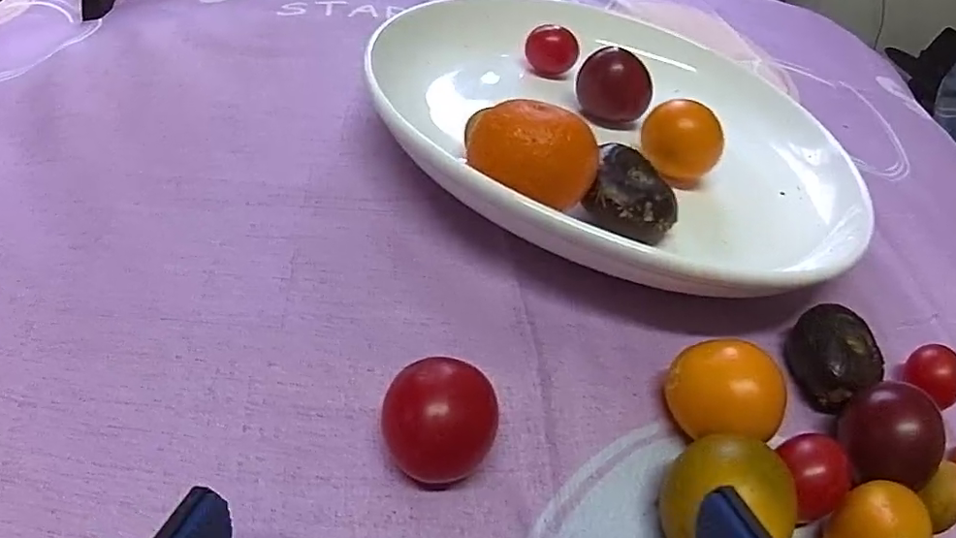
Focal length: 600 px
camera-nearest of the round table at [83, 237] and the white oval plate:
round table
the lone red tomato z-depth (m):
0.15
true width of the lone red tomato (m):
0.03
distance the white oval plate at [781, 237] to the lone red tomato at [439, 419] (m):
0.20
